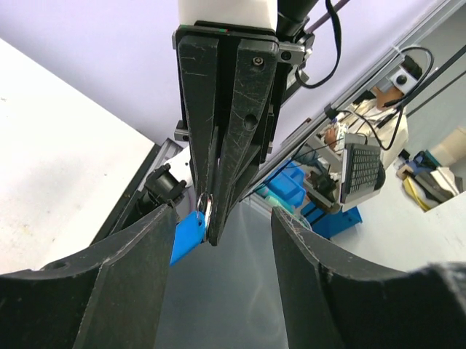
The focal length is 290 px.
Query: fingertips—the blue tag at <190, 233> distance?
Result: 32 mm.
